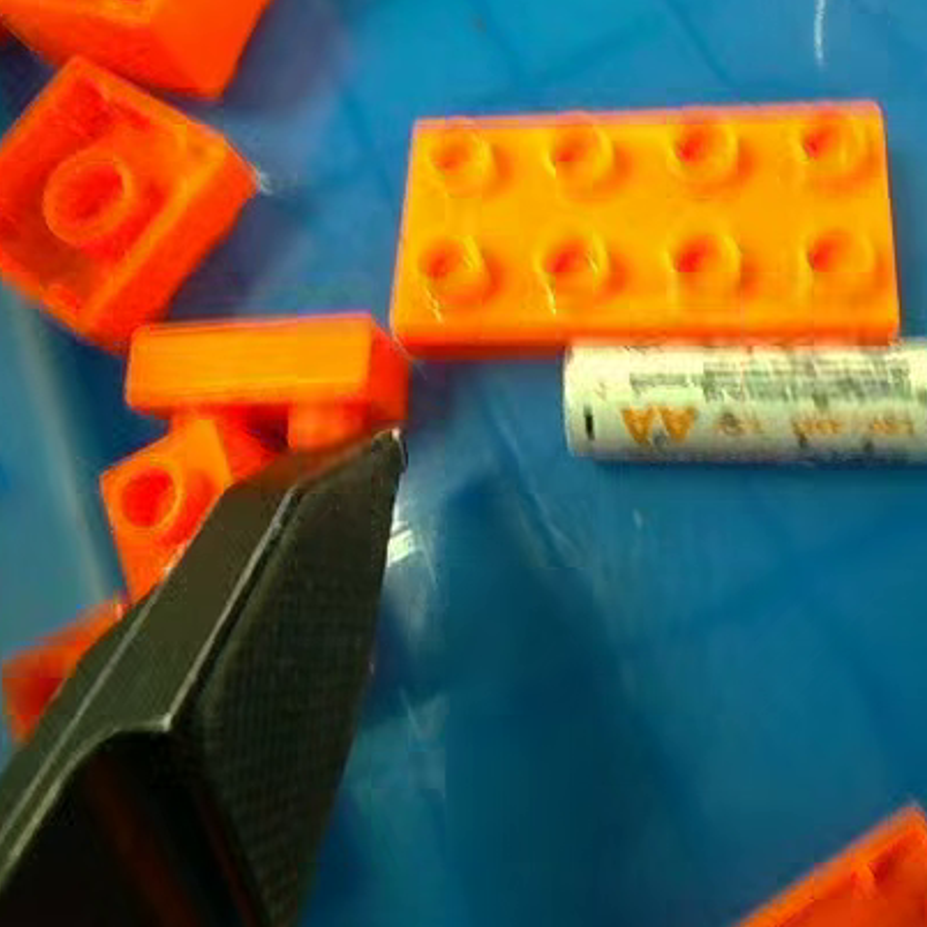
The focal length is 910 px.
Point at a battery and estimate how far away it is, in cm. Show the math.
Location: (780, 400)
Edge pixels: (778, 347), (778, 462)
Span in the image = 462 - 347 = 115 px
True span ≈ 1.4 cm
Depth = focal length * true span / span in the image = 910 * 1.4 / 115 = 11.1 cm
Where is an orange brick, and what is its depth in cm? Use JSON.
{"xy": [649, 224], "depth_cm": 11.7}
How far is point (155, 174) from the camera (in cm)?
12.7
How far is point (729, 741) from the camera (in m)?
0.104
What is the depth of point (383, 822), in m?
0.105
